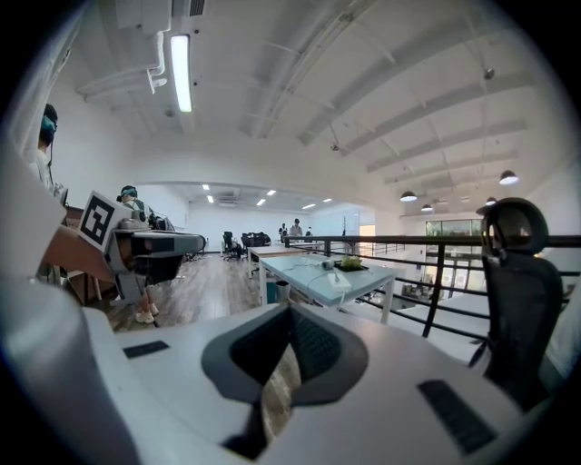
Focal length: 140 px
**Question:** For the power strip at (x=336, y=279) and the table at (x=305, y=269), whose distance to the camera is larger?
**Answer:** The table is more distant.

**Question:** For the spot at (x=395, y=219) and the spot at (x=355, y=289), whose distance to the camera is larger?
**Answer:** The spot at (x=395, y=219) is more distant.

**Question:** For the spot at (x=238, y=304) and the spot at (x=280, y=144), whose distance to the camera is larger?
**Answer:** The spot at (x=280, y=144) is more distant.

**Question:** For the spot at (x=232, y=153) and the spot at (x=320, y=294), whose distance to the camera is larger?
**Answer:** The spot at (x=232, y=153) is more distant.

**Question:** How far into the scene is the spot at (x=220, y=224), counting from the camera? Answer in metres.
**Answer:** The camera is 5.92 meters from the spot at (x=220, y=224).

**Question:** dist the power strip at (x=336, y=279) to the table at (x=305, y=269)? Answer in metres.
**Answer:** Around 0.43 meters.

